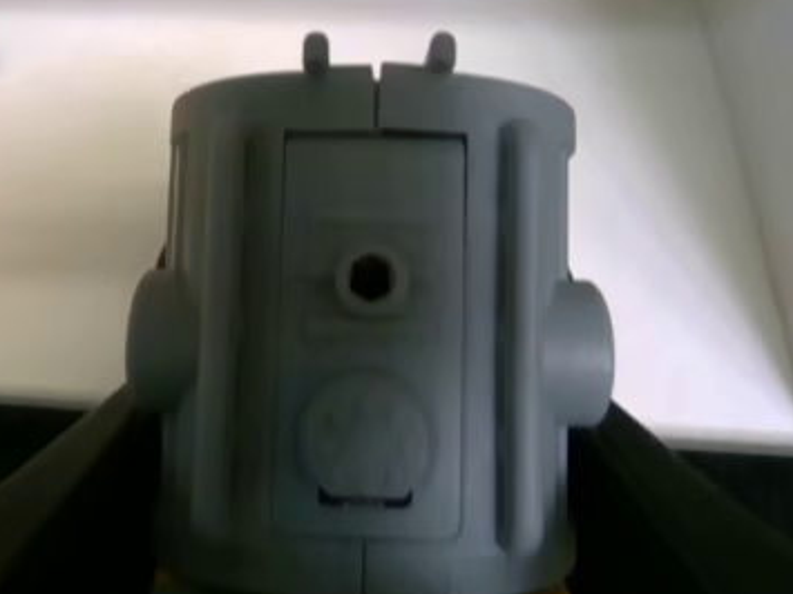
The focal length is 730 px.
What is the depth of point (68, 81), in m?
0.24
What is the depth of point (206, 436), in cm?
7.8
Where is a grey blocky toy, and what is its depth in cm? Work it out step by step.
Pixel: (369, 331)
Opposite edges: (130, 320), (608, 320)
Size in pixels = 608 - 130 = 478 px
Real size ≈ 5.5 cm
Depth = focal length · real size / size in pixels = 730 · 5.5 / 478 = 8.4 cm
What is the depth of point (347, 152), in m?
0.08
